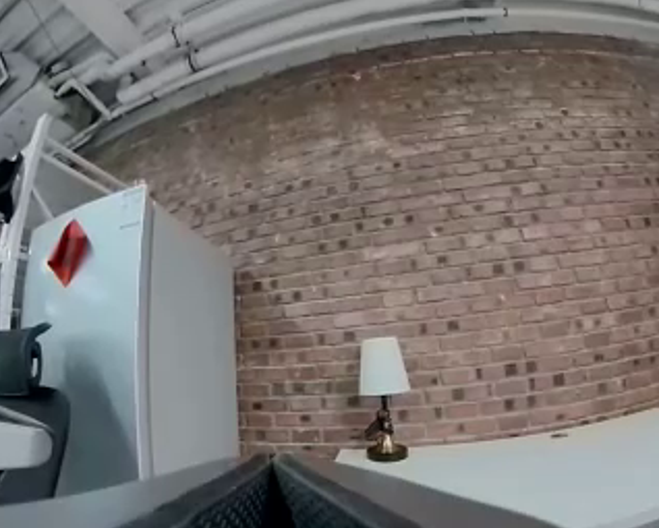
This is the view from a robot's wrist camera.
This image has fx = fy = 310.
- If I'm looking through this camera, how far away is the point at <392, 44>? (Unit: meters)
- About 1.529m from the camera.
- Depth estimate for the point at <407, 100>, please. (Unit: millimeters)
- 1401mm.
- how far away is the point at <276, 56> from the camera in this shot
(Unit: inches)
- Maybe 60.7in.
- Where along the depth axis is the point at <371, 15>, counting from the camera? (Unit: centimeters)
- Somewhere near 138.1cm.
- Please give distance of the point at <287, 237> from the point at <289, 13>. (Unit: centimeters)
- Somewhere around 123.7cm.
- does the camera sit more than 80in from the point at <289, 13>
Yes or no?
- No.
